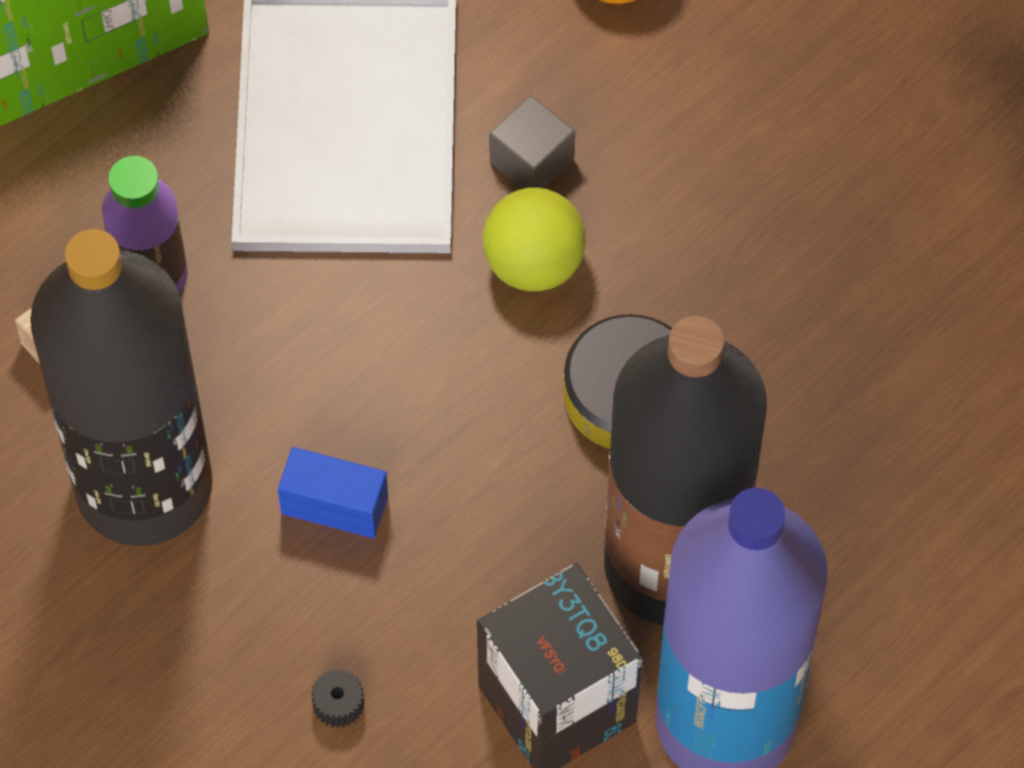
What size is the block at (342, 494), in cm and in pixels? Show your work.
Actual size ≈ 6.6 cm
Edge pixels: (281, 478), (384, 505)
Apparent size = √((384 - 281)² + (505 - 478)²) = 106 px
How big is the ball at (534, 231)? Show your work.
Actual size ≈ 6.5 cm
Edge pixels: (534, 188), (534, 290)
Apparent size = 290 - 188 = 102 px
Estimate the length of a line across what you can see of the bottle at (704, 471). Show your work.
Actual size ≈ 8.5 cm
Edge pixels: (609, 466), (756, 475)
Apparent size = √((756 - 609)² + (475 - 466)²) = 147 px
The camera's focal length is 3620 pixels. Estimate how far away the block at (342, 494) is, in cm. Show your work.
Distance = focal length · actual size / apparent size = 3620 · 6.6 / 106 = 225.4 cm
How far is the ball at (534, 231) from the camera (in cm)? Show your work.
Distance = focal length · actual size / apparent size = 3620 · 6.5 / 102 = 230.7 cm
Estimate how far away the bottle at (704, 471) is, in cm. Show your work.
Distance = focal length · actual size / apparent size = 3620 · 8.5 / 147 = 209.3 cm
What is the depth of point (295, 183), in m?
2.39
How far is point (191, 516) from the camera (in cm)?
227.2
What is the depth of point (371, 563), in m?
2.27
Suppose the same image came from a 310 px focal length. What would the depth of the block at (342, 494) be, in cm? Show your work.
Distance = focal length · actual size / apparent size = 310 · 6.6 / 106 = 19.3 cm
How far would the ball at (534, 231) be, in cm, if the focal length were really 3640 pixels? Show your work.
Distance = focal length · actual size / apparent size = 3640 · 6.5 / 102 = 232.0 cm
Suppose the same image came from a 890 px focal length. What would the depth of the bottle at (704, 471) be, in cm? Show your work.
Distance = focal length · actual size / apparent size = 890 · 8.5 / 147 = 51.5 cm
